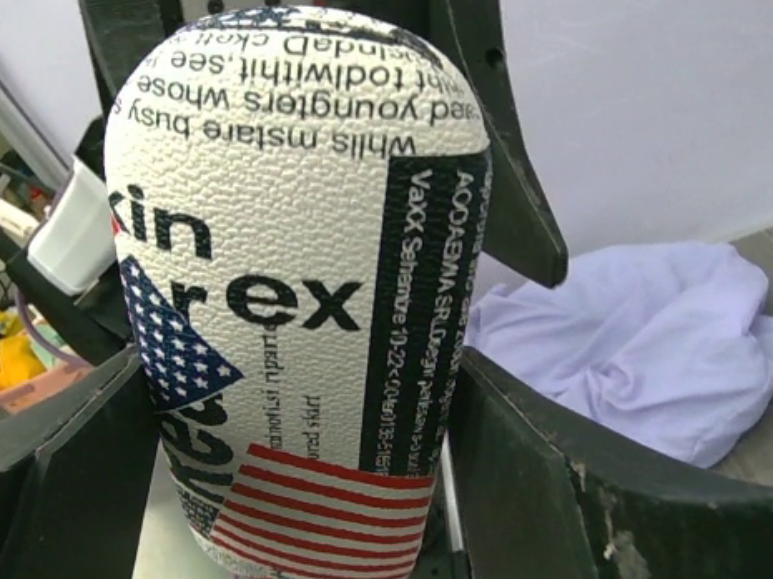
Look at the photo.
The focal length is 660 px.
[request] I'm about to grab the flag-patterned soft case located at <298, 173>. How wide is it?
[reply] 2.3 inches
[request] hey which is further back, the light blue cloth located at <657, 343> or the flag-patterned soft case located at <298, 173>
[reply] The light blue cloth
